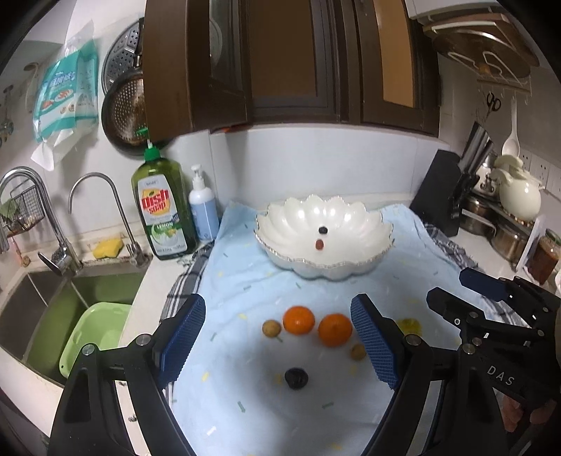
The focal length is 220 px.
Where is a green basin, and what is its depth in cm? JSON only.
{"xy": [102, 326], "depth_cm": 44.7}
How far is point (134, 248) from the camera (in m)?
0.443
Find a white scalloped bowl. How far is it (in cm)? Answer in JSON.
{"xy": [347, 218], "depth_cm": 51.0}
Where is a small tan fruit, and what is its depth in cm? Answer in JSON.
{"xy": [272, 329], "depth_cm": 28.0}
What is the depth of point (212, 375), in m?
0.228
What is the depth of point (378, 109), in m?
0.510
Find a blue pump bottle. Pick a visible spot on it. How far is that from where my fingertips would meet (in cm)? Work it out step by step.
Where the fingertips would meet: pixel (277, 294), depth: about 13.1 cm
Blue pump bottle: pixel (204, 210), depth: about 45.5 cm
Forward = object depth - fingertip depth = 45.5 - 13.1 = 32.4 cm
Right of the fingertips: about -16.2 cm
Down from the fingertips: about -9.6 cm
Straight-line distance = sqrt(forward^2 + right^2 + down^2) = sqrt(32.4^2 + (-16.2)^2 + (-9.6)^2) = 37.5 cm
